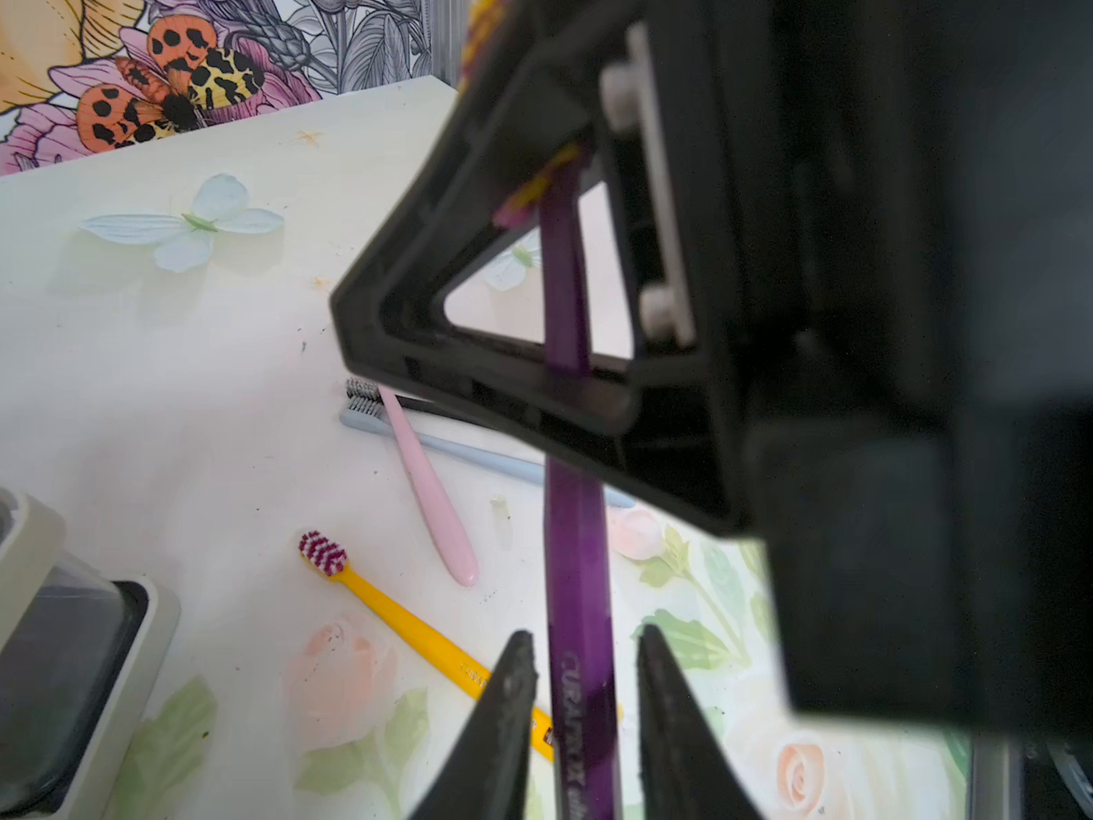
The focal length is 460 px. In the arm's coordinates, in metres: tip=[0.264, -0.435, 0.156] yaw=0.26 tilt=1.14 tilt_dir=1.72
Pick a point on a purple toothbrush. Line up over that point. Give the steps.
Purple toothbrush: pixel (596, 767)
Where the gripper would land: (589, 657)
Offset right in the picture ≈ -0.001 m
Offset up in the picture ≈ -0.017 m
Picture right, in the arm's axes = (cos(yaw), sin(yaw)) = (cos(0.26), sin(0.26)) = (0.966, 0.257)
Picture up, in the arm's axes = (-sin(yaw), cos(yaw)) = (-0.257, 0.966)
Move = offset right × picture right + offset up × picture up = -0.001 × (0.966, 0.257) + (-0.017) × (-0.257, 0.966) = (0.003, -0.017) m
Target = tip + move = (0.264, -0.435) + (0.003, -0.017) = (0.267, -0.452) m
Distance to move = √(0.003² + (-0.017)²) = 0.017 m
Already lined up (within 0.02 m)? 0.017 < 0.02, so yes
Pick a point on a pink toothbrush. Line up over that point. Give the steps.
Pink toothbrush: pixel (436, 508)
Where the gripper would land: (589, 657)
Offset right in the picture ≈ -0.052 m
Offset up in the picture ≈ 0.095 m
Picture right, in the arm's axes = (cos(yaw), sin(yaw)) = (cos(0.26), sin(0.26)) = (0.966, 0.257)
Picture up, in the arm's axes = (-sin(yaw), cos(yaw)) = (-0.257, 0.966)
Move = offset right × picture right + offset up × picture up = -0.052 × (0.966, 0.257) + 0.095 × (-0.257, 0.966) = (-0.075, 0.078) m
Target = tip + move = (0.264, -0.435) + (-0.075, 0.078) = (0.189, -0.357) m
Distance to move = √((-0.075)² + 0.078²) = 0.108 m
Already lined up (within 0.02 m)? 0.108 ≥ 0.02, so no
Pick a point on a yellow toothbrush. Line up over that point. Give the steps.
Yellow toothbrush: pixel (323, 553)
Where the gripper would land: (589, 657)
Offset right in the picture ≈ -0.098 m
Offset up in the picture ≈ 0.062 m
Picture right, in the arm's axes = (cos(yaw), sin(yaw)) = (cos(0.26), sin(0.26)) = (0.966, 0.257)
Picture up, in the arm's axes = (-sin(yaw), cos(yaw)) = (-0.257, 0.966)
Move = offset right × picture right + offset up × picture up = -0.098 × (0.966, 0.257) + 0.062 × (-0.257, 0.966) = (-0.111, 0.035) m
Target = tip + move = (0.264, -0.435) + (-0.111, 0.035) = (0.153, -0.400) m
Distance to move = √((-0.111)² + 0.035²) = 0.116 m
Already lined up (within 0.02 m)? 0.116 ≥ 0.02, so no
